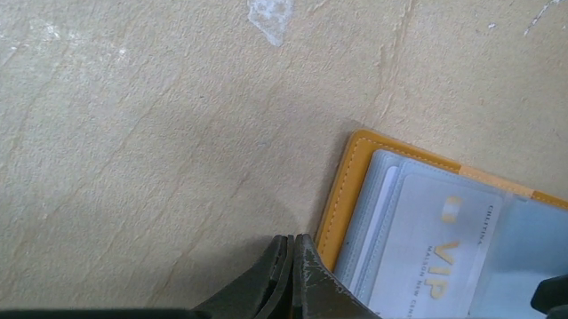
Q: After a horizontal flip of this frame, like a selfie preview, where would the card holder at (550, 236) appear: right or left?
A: left
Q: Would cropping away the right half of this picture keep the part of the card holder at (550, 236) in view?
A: no
